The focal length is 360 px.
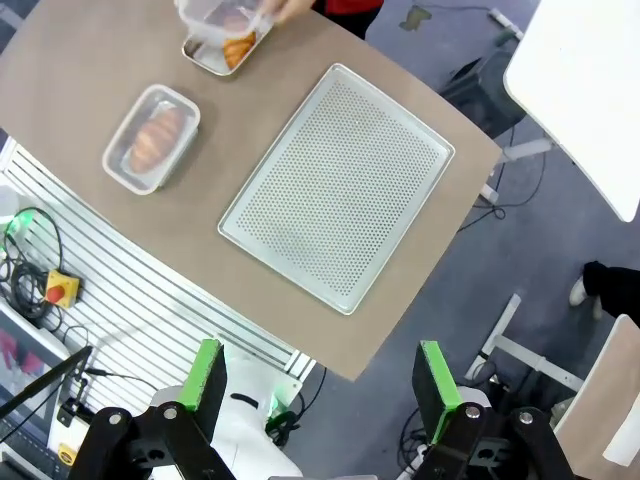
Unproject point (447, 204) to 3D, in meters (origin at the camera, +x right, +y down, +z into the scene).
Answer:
(0.260, -0.088, 0.714)

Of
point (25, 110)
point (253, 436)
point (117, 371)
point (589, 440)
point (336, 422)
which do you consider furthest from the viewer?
point (336, 422)

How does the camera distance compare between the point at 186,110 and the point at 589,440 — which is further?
the point at 589,440

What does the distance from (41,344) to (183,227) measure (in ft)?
1.748

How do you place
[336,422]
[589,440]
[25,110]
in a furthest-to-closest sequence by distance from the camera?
[336,422] > [589,440] > [25,110]

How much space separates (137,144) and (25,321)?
1.903 ft

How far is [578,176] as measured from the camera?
5.692 feet

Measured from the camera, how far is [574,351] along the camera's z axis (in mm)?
1808

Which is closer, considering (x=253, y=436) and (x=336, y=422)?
(x=253, y=436)

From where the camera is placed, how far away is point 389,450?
5.629 ft

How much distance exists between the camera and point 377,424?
5.564 ft

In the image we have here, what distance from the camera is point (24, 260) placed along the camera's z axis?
2.330ft

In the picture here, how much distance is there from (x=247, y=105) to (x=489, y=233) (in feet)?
4.741

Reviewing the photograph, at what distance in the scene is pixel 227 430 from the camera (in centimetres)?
50.9

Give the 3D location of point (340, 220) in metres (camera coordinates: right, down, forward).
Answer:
(0.037, -0.051, 0.689)

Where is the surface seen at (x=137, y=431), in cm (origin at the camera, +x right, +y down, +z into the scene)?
(-5.3, 5.3, 8.6)

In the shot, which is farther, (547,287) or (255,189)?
(547,287)

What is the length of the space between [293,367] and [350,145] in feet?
1.717

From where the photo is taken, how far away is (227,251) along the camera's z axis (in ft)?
2.199

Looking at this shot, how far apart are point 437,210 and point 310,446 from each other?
4.841 ft

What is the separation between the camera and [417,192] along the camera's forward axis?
0.702m

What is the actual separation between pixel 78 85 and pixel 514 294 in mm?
1981

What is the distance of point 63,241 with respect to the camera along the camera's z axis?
75.4cm
